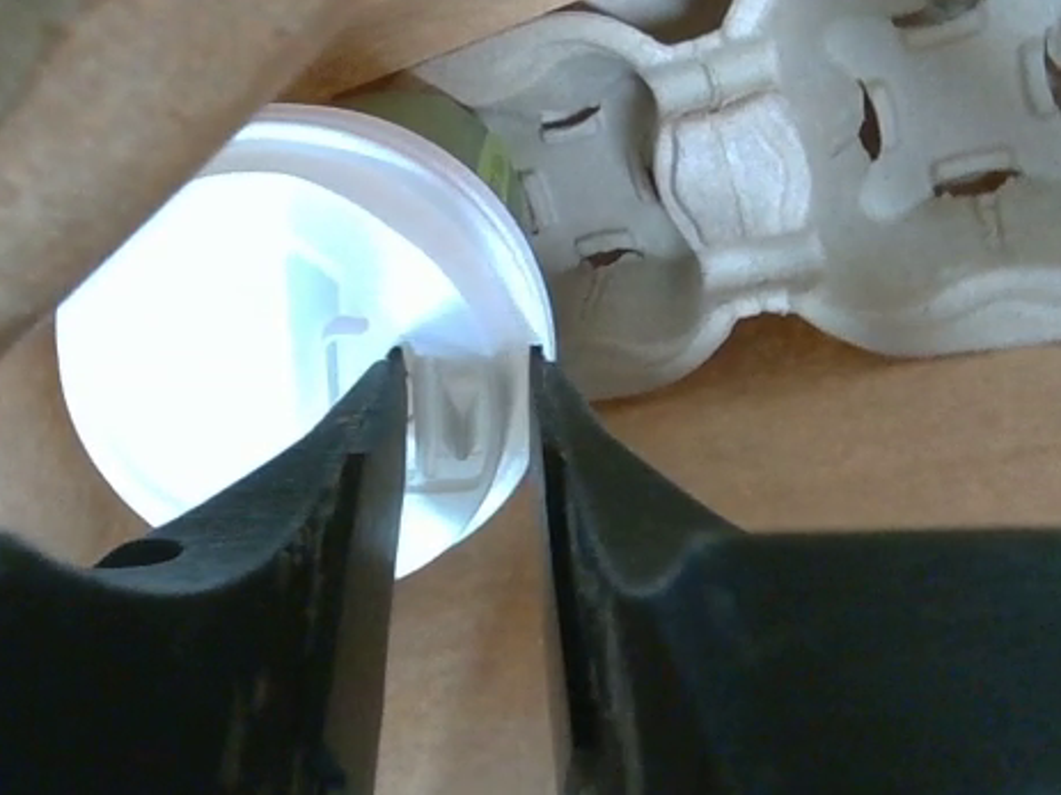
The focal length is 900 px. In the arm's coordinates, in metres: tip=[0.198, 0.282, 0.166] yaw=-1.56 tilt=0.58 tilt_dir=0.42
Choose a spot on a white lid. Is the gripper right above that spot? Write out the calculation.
White lid: pixel (331, 241)
Going straight down, the gripper lands at: (466, 382)
Offset right in the picture ≈ -0.021 m
Offset up in the picture ≈ 0.025 m
Picture right, in the arm's axes = (cos(yaw), sin(yaw)) = (cos(-1.56), sin(-1.56)) = (0.011, -1.000)
Picture up, in the arm's axes = (-sin(yaw), cos(yaw)) = (1.000, 0.011)
Move = offset right × picture right + offset up × picture up = -0.021 × (0.011, -1.000) + 0.025 × (1.000, 0.011) = (0.025, 0.021) m
Target = tip + move = (0.198, 0.282) + (0.025, 0.021) = (0.223, 0.303) m
Length of the move = √(0.025² + 0.021²) = 0.033 m
Lined up (within 0.02 m)? 0.033 ≥ 0.02, so no
